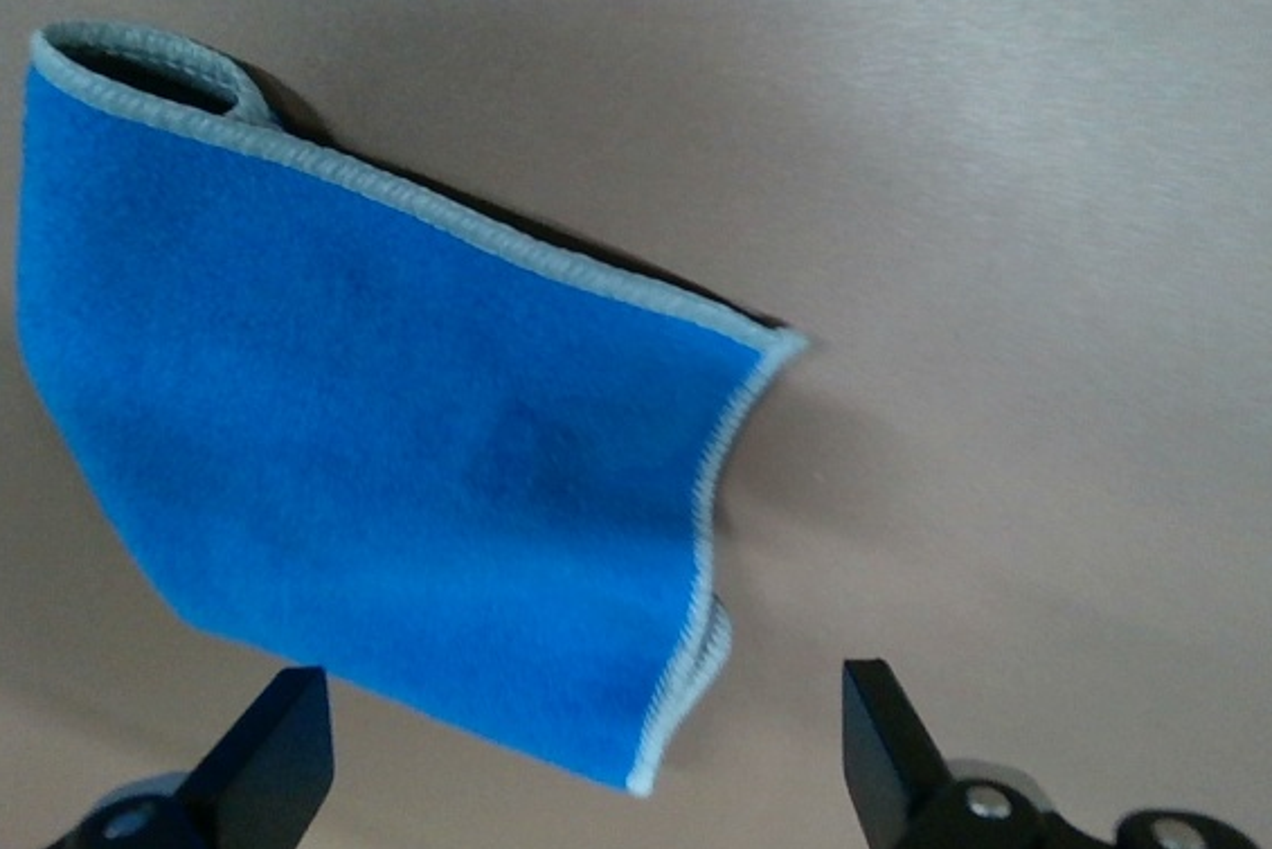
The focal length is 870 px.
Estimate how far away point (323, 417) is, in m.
0.195
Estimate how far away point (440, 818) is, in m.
0.252
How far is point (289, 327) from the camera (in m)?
0.189
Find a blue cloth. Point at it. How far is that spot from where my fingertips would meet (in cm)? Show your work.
Where the fingertips would meet: at (589, 674), depth ≈ 16.4 cm
Blue cloth: at (404, 442), depth ≈ 19.5 cm
Forward = object depth − fingertip depth = 19.5 − 16.4 = 3.1 cm
Right of the fingertips ≈ -4.4 cm
Down from the fingertips ≈ -4.1 cm
Distance = √(forward² + right² + down²) = √(3.1² + (-4.4)² + (-4.1)²) = 6.8 cm
